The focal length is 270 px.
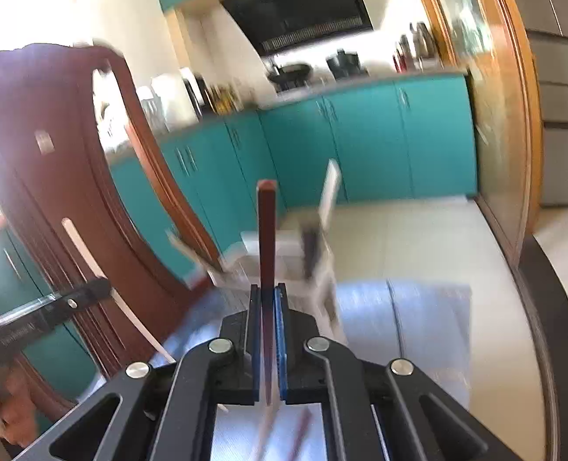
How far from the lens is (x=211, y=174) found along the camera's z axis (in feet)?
3.821

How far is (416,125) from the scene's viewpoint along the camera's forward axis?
127.1 centimetres

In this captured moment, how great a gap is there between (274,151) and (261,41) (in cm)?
88.6

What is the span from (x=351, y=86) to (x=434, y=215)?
2.812ft

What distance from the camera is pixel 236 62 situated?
6.170ft

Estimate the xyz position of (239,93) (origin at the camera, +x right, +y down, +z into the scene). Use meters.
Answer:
(-0.353, -1.126, 2.001)

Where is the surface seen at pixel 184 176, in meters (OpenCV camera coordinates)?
(-0.395, -0.215, 1.018)

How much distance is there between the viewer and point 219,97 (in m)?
1.859

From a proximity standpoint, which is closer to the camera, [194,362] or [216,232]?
[194,362]

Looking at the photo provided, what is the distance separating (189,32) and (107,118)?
1.320 meters

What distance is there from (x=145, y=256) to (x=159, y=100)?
877 mm

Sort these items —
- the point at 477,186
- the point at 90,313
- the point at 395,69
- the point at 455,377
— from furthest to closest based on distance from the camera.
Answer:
the point at 395,69, the point at 477,186, the point at 90,313, the point at 455,377

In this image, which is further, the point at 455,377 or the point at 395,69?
the point at 395,69

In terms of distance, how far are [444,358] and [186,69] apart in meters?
2.101

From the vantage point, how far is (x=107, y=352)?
0.897 ft

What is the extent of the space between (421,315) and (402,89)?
1293 mm

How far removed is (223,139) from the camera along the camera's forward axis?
1253mm

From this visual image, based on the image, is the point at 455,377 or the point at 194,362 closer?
the point at 194,362

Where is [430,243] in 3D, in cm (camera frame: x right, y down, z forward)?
(71.4, 6.6, 118.4)

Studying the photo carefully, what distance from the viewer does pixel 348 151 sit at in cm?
149.8

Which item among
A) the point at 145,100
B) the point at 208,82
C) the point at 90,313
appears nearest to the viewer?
the point at 90,313

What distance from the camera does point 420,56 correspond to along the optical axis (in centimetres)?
132.2

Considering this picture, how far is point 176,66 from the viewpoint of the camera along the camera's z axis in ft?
5.256
